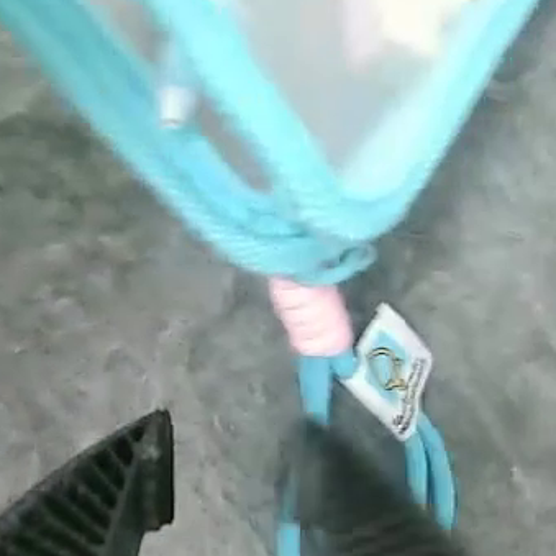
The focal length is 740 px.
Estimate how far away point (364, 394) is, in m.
0.210
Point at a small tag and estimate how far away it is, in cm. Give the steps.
Pixel: (394, 360)
Opposite edges: (363, 404), (422, 342)
Size in the image = sqrt((422 - 363)^2 + (404 - 342)^2) = 86 px
Actual size: about 2.5 cm
Distance from the camera = focal length * actual size / size in the image = 740 * 2.5 / 86 = 21.5 cm
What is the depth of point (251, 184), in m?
0.146
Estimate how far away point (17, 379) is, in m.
0.197
